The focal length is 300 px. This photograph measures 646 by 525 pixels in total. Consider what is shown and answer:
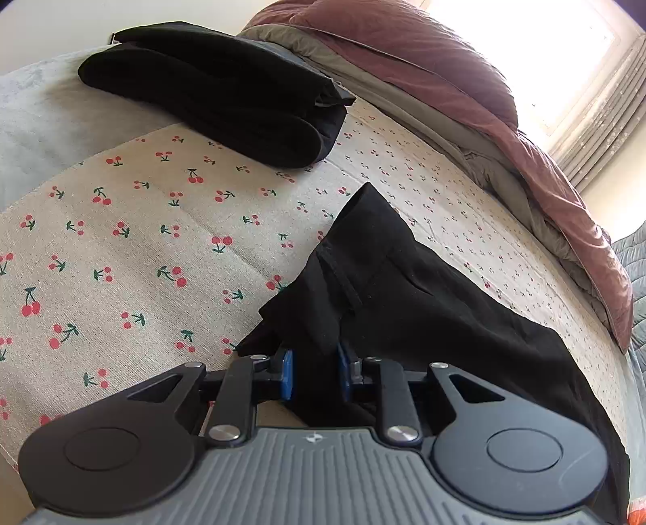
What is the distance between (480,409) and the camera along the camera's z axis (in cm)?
6.5

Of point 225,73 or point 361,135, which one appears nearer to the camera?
point 225,73

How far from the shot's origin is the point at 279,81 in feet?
0.790

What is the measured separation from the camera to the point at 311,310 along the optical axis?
15.2 cm

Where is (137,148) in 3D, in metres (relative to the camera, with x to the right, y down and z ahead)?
(-0.149, -0.106, 0.204)

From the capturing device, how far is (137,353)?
0.420 feet

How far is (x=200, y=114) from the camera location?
24.9cm

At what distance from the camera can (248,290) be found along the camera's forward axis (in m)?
0.186

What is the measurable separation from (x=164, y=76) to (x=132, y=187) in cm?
14.8

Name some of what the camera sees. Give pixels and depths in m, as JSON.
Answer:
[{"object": "cherry-print cloth", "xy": [141, 242], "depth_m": 0.165}, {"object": "pink duvet", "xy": [444, 81], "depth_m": 0.601}]

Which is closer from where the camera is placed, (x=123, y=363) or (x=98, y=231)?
(x=123, y=363)

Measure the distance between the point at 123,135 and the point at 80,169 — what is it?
0.059m

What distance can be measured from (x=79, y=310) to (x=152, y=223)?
0.078 metres

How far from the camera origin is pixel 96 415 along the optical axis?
2.17 inches

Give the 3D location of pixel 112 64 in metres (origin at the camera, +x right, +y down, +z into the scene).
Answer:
(-0.216, -0.226, 0.205)

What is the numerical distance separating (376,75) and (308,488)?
2.680ft

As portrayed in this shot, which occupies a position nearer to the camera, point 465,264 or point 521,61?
point 465,264

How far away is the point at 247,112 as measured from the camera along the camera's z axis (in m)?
0.250
